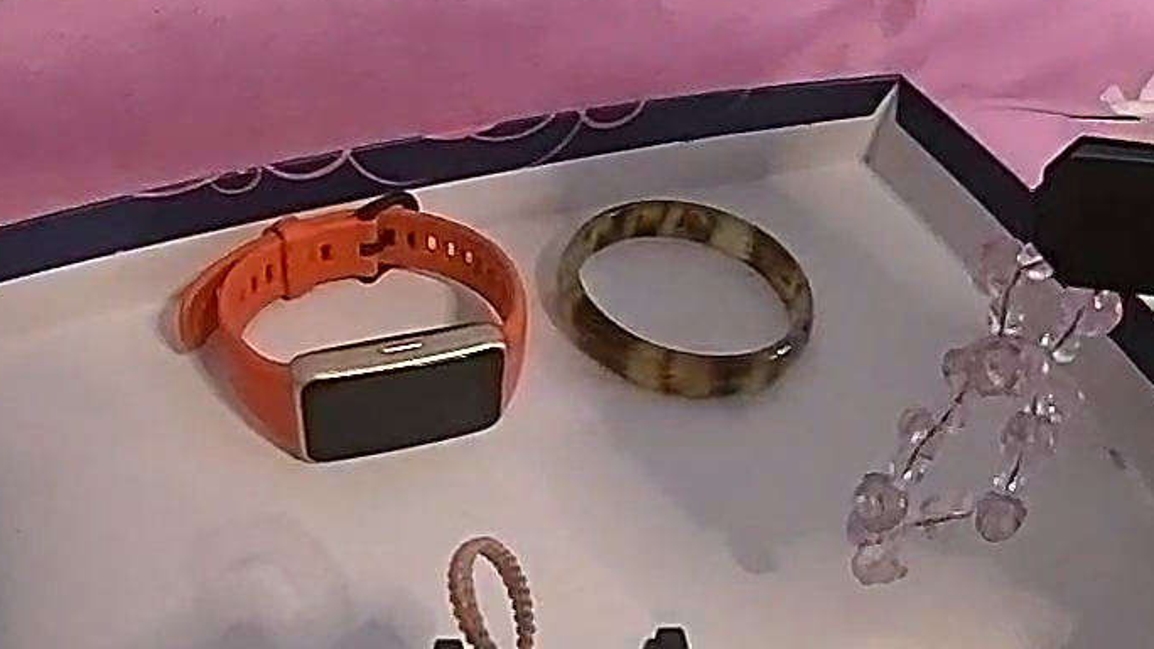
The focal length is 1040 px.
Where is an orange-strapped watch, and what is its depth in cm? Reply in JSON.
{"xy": [407, 390], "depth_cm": 19.9}
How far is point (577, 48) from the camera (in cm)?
31.5
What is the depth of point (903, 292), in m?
0.27
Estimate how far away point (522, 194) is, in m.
0.26
